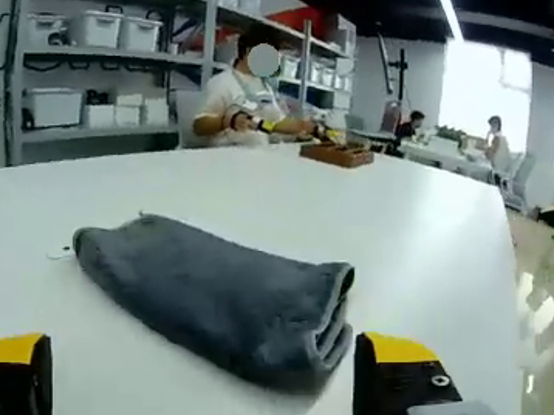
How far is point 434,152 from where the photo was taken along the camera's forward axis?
305.2 cm

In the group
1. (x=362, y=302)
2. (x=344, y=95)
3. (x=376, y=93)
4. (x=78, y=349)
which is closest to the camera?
(x=78, y=349)

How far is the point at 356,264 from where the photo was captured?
20.21 inches

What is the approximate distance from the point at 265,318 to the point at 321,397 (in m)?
0.091

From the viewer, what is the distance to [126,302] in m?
0.306

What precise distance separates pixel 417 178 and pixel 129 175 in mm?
1157

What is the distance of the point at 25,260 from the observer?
339 mm

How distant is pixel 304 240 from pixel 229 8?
107.04 inches

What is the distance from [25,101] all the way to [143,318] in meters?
2.259

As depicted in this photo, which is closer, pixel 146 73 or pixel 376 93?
pixel 146 73

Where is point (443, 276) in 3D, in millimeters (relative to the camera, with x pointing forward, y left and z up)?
(503, -291, -115)

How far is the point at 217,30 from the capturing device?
308.9 cm

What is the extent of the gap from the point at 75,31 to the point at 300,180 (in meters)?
1.822

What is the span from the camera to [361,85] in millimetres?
6028

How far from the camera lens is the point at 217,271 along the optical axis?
0.361 metres

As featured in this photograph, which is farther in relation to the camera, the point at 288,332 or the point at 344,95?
the point at 344,95

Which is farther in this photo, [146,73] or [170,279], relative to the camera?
[146,73]

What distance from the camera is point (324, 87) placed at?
4117 mm

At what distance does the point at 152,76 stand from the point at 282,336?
10.030 ft

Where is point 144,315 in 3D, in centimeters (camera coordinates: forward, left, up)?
(29.6, 12.7, -10.9)

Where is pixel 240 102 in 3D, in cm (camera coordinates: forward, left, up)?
(154.4, 16.5, 50.9)

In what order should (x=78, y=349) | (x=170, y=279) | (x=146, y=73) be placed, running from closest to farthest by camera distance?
(x=78, y=349), (x=170, y=279), (x=146, y=73)

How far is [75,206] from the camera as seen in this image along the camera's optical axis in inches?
21.57
